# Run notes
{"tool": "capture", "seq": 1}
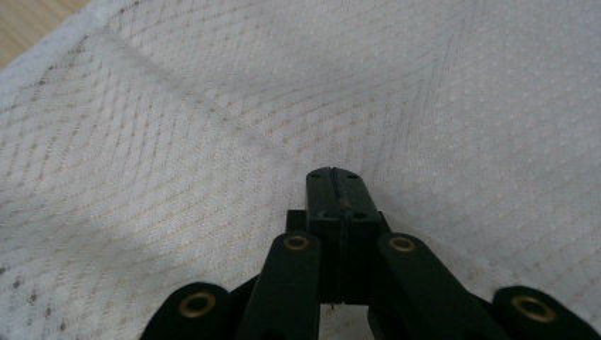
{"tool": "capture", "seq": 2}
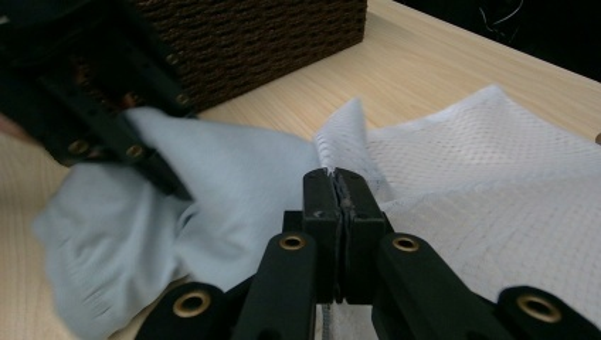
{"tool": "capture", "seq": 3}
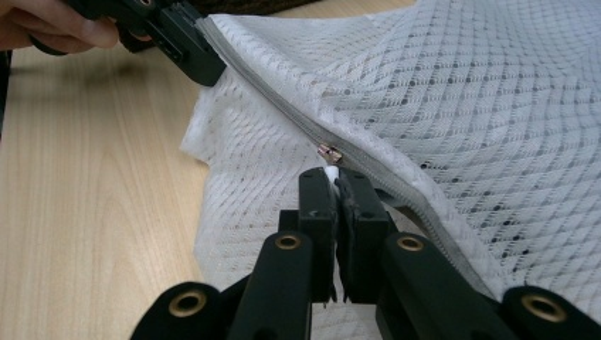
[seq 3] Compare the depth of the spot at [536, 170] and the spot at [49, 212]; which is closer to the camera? spot at [536, 170]
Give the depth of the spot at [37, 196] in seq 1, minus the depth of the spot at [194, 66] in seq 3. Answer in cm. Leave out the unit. -6.4
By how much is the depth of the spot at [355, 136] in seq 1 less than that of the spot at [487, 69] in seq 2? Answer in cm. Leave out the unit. 23.2
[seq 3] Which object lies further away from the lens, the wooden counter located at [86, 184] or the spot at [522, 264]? wooden counter located at [86, 184]
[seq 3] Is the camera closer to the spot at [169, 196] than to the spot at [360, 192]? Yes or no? no
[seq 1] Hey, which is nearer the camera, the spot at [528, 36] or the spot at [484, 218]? spot at [484, 218]
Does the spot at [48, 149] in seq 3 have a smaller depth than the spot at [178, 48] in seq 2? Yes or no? yes
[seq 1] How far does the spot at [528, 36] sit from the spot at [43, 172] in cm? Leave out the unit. 21.3
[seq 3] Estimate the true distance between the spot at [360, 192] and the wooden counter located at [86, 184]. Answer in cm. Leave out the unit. 18.9
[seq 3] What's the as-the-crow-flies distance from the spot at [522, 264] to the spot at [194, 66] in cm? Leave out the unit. 18.6
